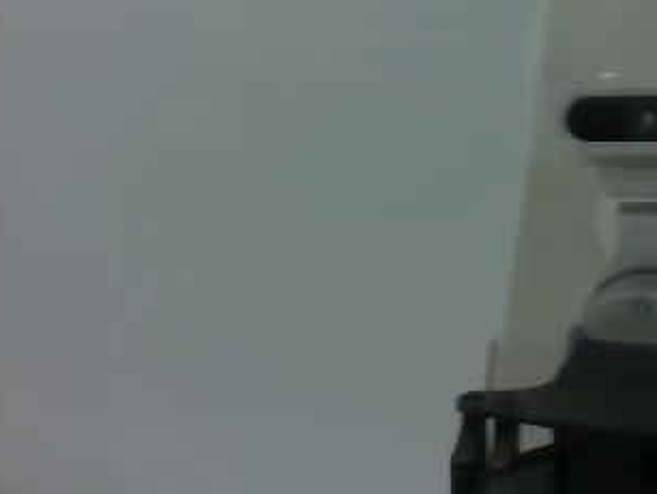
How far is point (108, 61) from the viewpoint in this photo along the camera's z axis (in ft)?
2.56

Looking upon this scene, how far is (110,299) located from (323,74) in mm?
191

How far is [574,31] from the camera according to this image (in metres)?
1.65

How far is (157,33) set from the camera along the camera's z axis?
30.43 inches

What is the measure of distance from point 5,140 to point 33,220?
0.05 metres

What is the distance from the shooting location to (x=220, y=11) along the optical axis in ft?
2.51

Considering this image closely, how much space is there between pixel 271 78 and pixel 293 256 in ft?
0.36

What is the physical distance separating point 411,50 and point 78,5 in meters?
0.20

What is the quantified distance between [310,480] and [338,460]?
2.1 centimetres

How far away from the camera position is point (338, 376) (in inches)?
31.76

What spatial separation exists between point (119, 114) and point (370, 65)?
0.504 feet

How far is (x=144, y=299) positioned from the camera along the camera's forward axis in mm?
805

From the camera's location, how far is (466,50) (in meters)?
0.76

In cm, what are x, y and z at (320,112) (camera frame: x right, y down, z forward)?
(-0.5, -8.0, 77.5)

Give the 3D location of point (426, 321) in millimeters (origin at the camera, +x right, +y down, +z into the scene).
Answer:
(60, 45, 800)

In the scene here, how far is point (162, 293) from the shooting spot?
2.637ft

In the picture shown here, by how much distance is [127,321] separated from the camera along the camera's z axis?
2.652 feet

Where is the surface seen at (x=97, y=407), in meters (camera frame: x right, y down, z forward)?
(-0.142, 0.099, 0.819)
